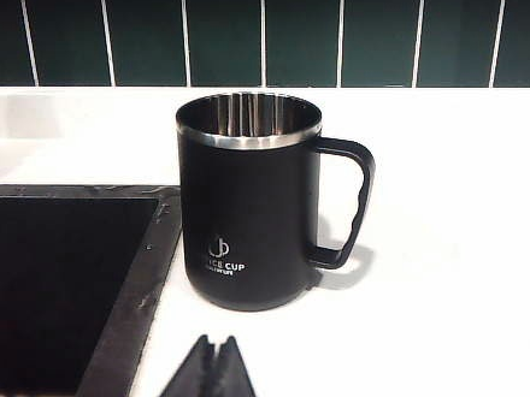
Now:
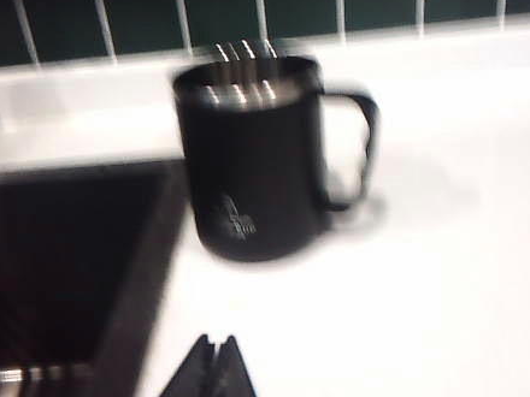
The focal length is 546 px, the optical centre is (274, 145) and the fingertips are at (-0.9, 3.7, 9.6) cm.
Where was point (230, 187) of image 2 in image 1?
[223, 223]
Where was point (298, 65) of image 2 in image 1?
[298, 109]
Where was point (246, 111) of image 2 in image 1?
[245, 148]
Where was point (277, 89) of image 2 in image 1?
[277, 130]
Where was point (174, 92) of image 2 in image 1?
[176, 121]
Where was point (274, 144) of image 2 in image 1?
[269, 184]
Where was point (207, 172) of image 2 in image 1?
[201, 207]
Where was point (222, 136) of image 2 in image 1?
[219, 172]
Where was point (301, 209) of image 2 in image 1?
[290, 252]
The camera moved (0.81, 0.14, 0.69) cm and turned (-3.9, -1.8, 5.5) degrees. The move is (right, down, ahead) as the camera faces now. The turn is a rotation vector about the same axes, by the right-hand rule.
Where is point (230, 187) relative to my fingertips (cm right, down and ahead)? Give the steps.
Match in image 1: (223, 223)
Lens distortion: small
With the camera's turn undone = (223, 223) rotated by (3.9, 1.8, -5.5) degrees = (246, 189)
Disparity in x = 246 − 230 = 16 px
Pixels from centre = 246 − 274 = -28 px
Depth = (focal length × move right − pixels from centre × move ahead) ÷ disparity = (546 × 0.81 − (-28) × 0.69) ÷ 16 = (442.26 − (-19.32)) ÷ 16 = 461.58 ÷ 16 = 28.8 cm
Right of the camera = (x − centre x) × depth ÷ focal length = (230 − 274) × 28.8 ÷ 546 = -2.3 cm
Down from the camera = (y − centre y) × depth ÷ focal length = (187 − 145) × 28.8 ÷ 546 = 2.2 cm
From the fingertips = (right, down, depth) − fingertips = (-2.3, 2.2, 28.8) − (-0.9, 3.7, 9.6) = (-1.4, -1.5, 19.2) cm
Between the fingers? no
